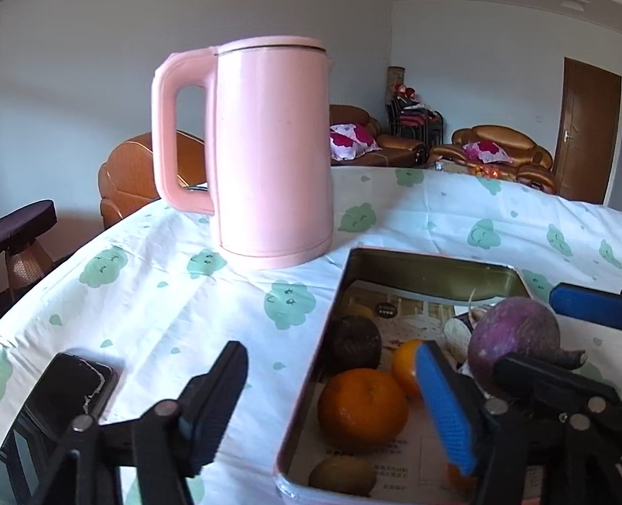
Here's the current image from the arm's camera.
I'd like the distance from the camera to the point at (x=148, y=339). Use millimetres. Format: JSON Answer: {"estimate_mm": 216}
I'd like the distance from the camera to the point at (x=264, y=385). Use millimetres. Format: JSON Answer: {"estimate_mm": 185}
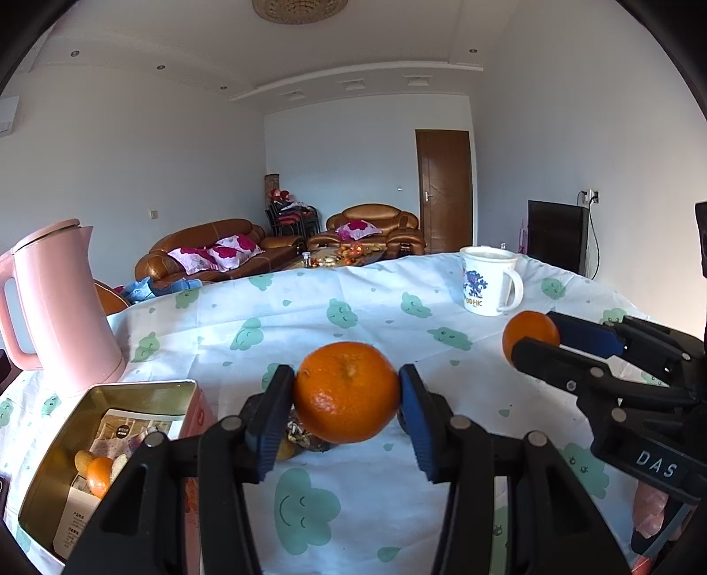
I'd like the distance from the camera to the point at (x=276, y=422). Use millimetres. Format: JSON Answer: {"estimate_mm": 85}
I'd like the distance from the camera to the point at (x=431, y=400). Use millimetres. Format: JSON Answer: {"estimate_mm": 88}
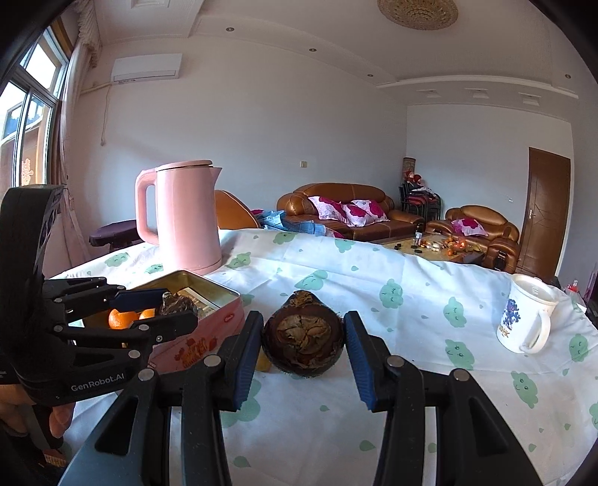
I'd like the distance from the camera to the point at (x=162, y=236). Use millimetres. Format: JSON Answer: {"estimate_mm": 410}
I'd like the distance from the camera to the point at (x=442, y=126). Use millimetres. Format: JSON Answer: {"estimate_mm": 3241}
